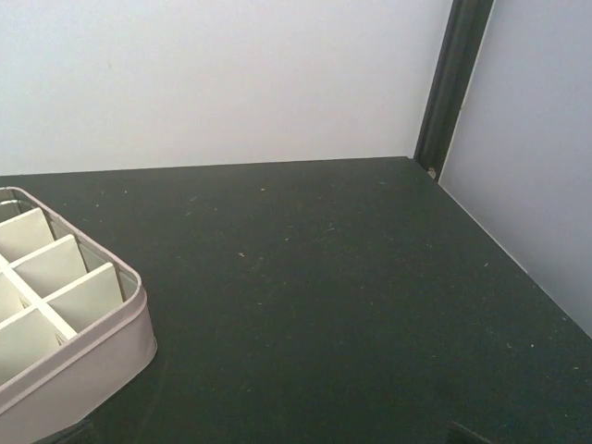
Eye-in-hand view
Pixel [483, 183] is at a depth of 18.4 in.
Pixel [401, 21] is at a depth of 17.8 in.
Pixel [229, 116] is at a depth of 18.4 in.
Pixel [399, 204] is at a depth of 16.7 in.
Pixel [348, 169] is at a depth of 19.1 in.
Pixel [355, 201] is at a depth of 16.7 in.
